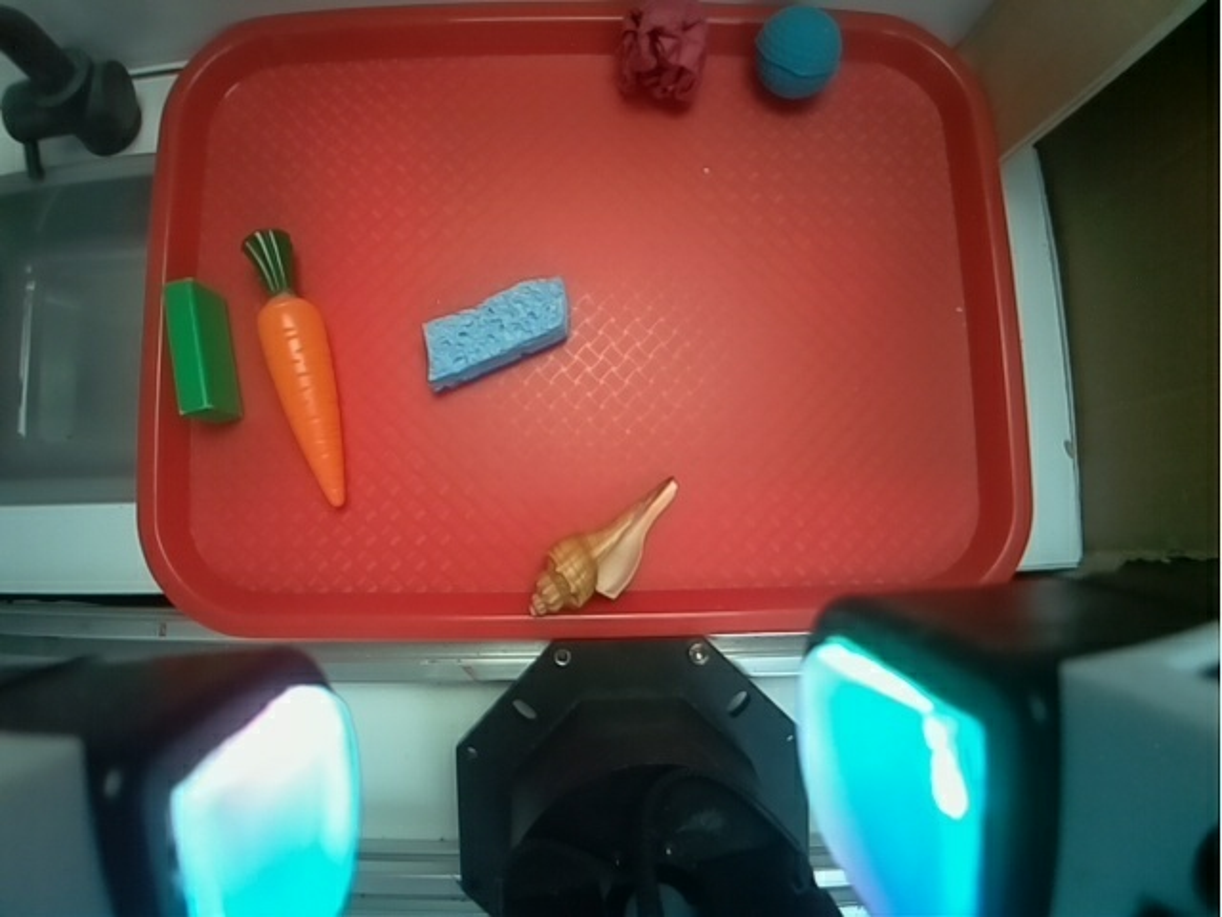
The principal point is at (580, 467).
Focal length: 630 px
What is the position of the tan seashell expressed in the camera frame? Axes: x forward, y left, z up. Answer in mm.
=> (273, -9, -38)
Using the camera axes x forward, y left, z up, what are the x, y, z coordinates of the blue sponge in mm?
=> (284, 39, 61)
position of the orange carrot wrt camera, x forward, y left, z up, units mm?
=> (275, 121, 33)
